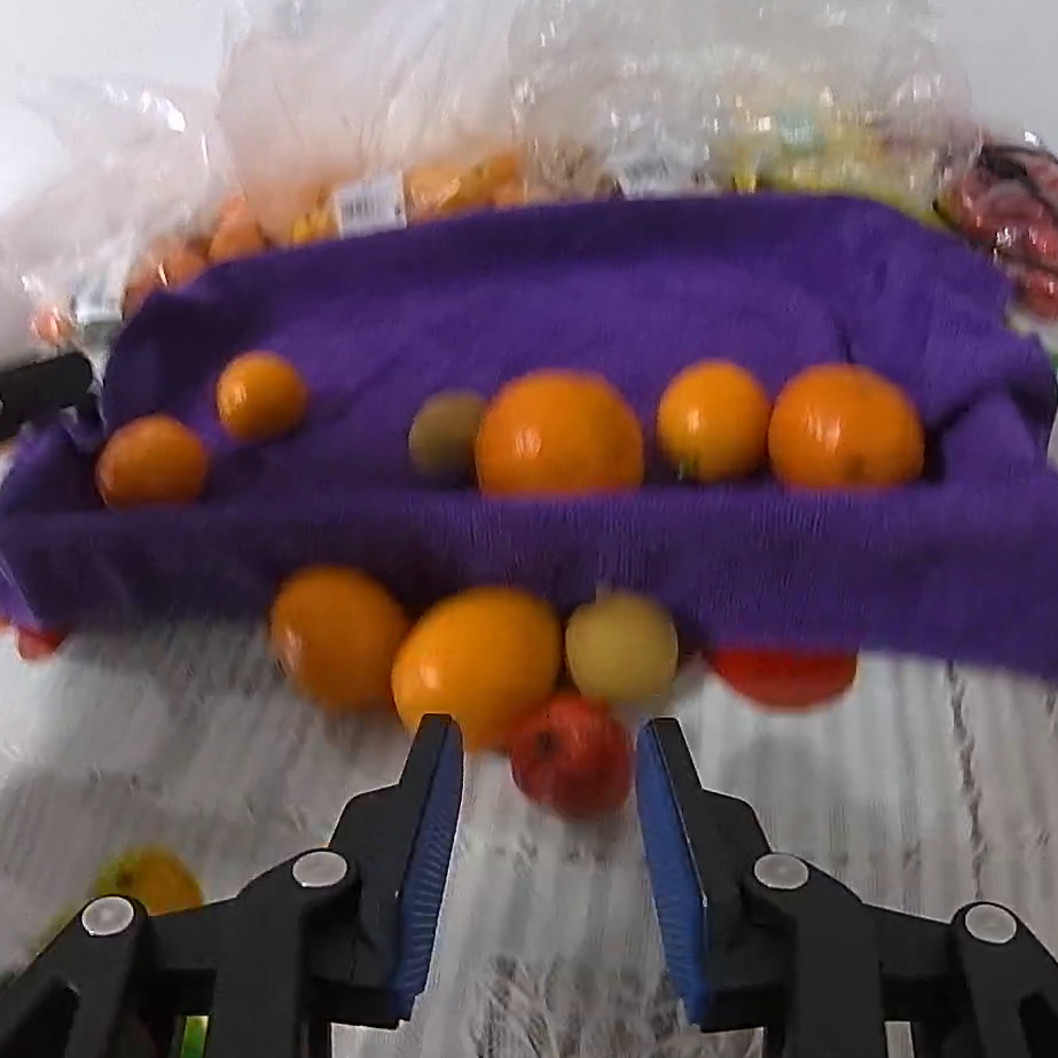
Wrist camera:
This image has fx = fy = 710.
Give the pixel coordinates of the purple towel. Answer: x=762, y=559
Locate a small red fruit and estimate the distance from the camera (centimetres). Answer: x=570, y=755, 13.0 cm
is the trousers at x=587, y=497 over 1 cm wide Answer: No trousers in view, so I can't say.
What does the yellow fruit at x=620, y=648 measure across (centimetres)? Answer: 2.4 cm
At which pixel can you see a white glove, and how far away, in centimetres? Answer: This photo doesn't show any white glove.
